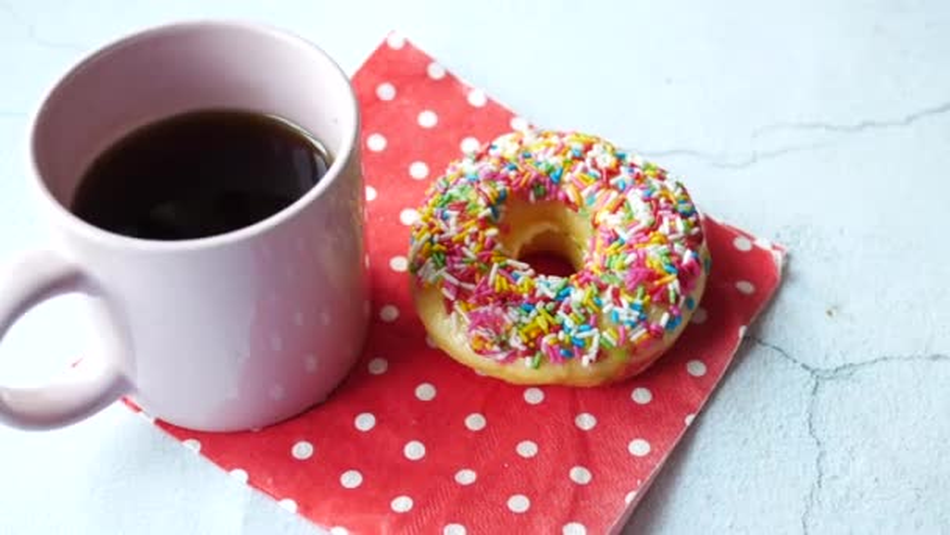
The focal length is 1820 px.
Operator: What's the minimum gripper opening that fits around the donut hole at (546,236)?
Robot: ~0.026 metres
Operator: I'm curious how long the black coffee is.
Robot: ~0.069 metres
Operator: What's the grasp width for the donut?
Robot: ~0.083 metres
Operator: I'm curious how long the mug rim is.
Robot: ~0.080 metres
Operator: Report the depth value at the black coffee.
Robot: ~0.484 metres
